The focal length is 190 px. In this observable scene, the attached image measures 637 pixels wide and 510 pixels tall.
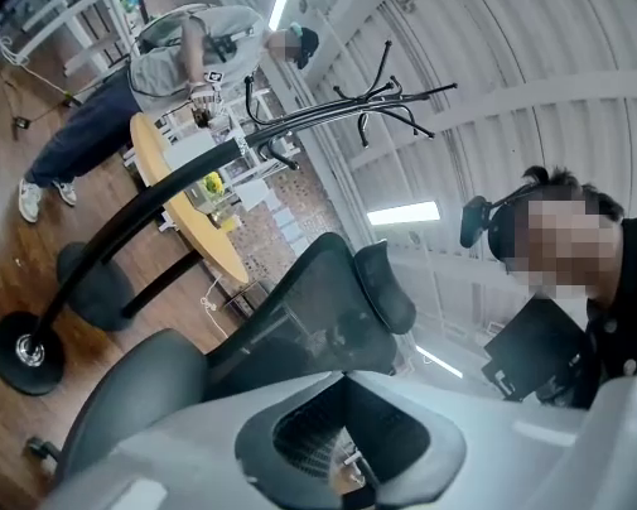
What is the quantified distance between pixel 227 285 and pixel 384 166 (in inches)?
94.84

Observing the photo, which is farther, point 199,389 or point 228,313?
point 228,313

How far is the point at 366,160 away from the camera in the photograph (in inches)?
86.27

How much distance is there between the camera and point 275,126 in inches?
14.96

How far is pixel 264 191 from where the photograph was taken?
99.0cm

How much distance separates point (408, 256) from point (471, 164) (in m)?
1.469

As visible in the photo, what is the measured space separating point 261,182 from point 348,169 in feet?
6.218

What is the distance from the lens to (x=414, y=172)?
1893 millimetres

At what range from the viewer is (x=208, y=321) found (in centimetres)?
156.0

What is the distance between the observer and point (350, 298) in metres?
0.459

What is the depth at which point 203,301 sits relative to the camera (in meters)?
1.723

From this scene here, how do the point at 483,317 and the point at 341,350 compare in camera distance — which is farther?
the point at 483,317

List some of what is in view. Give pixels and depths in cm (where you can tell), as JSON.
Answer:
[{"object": "standing person", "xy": [169, 62]}, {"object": "backrest", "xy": [308, 312], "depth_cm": 39.3}, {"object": "headset", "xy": [476, 221]}]

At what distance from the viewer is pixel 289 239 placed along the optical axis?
8.811 ft

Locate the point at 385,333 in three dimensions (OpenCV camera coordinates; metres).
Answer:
(0.197, 0.234, 0.514)

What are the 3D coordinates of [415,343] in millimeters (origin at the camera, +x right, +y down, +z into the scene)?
(1830, 1678, 3099)

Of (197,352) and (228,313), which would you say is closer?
(197,352)

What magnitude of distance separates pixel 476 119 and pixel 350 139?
5.297 ft
